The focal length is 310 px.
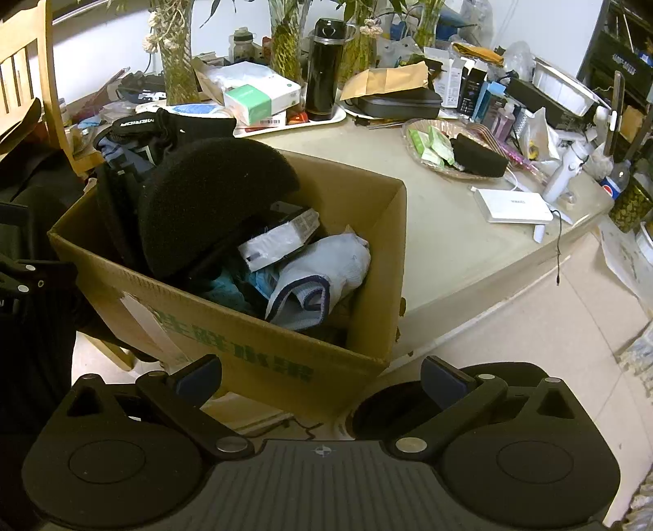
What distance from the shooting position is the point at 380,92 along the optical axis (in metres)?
0.53

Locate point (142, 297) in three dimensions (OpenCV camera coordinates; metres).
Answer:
(-0.106, 0.008, 0.158)

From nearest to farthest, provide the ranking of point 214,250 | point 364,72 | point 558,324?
point 214,250
point 364,72
point 558,324

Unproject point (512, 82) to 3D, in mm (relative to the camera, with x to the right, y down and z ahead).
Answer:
(545, -579, 613)

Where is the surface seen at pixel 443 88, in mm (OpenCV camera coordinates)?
(329, -533, 670)

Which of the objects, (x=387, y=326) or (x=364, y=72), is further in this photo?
(x=364, y=72)

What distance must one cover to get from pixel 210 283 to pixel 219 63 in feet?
3.13

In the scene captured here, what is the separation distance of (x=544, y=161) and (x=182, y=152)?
0.74m

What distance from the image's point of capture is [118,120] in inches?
7.33

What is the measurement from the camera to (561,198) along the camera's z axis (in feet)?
1.76

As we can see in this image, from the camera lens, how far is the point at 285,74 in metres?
0.58

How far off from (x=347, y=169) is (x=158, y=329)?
18.6 centimetres

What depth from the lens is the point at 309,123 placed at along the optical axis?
21.63 inches

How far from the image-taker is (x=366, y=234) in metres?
0.27

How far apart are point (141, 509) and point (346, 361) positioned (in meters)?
0.12

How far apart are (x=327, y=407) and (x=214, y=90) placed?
64.3 cm

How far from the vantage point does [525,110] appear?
2.000ft

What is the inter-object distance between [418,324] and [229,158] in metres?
0.33

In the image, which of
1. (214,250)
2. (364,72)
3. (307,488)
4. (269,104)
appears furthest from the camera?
(364,72)

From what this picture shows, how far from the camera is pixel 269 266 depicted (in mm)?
226

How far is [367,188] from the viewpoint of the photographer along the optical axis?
0.787 feet

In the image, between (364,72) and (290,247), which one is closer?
(290,247)

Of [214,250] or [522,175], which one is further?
[522,175]
